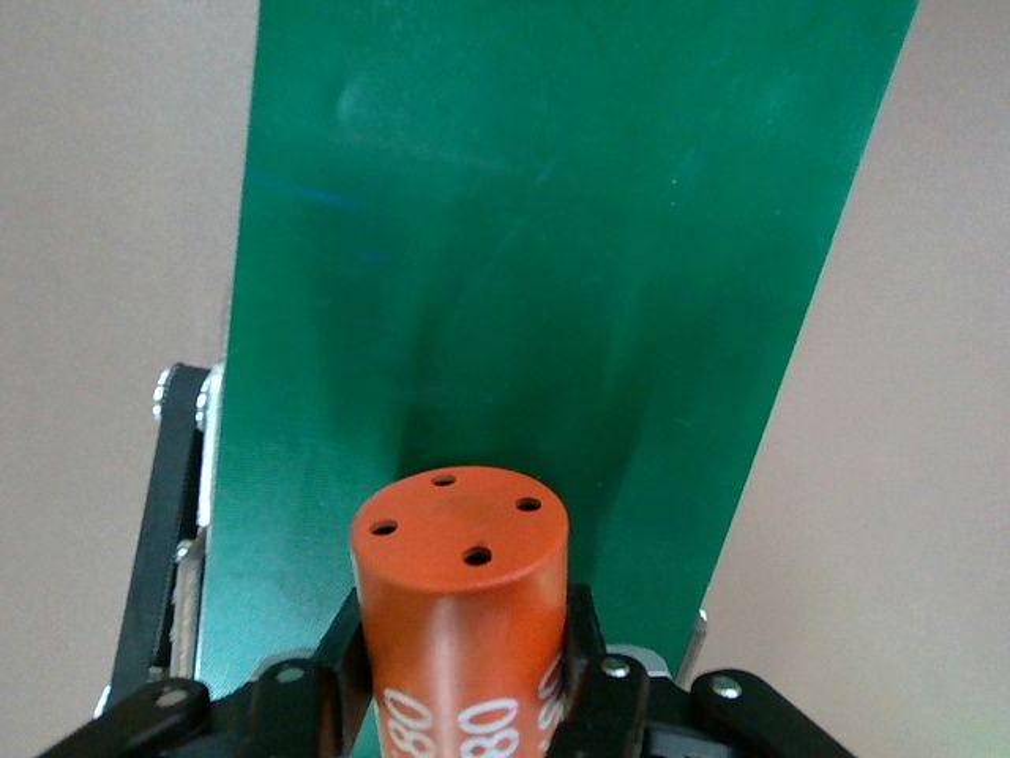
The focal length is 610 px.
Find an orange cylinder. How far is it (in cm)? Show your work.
Pixel: (461, 548)
Opposite edges: (362, 611), (565, 611)
Apparent span = 565 − 362 = 203 px
True span ≈ 4.2 cm
Distance = focal length × true span / apparent span = 610 × 4.2 / 203 = 12.6 cm
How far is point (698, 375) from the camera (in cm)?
16.4
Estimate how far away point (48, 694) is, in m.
0.258
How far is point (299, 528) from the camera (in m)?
0.168
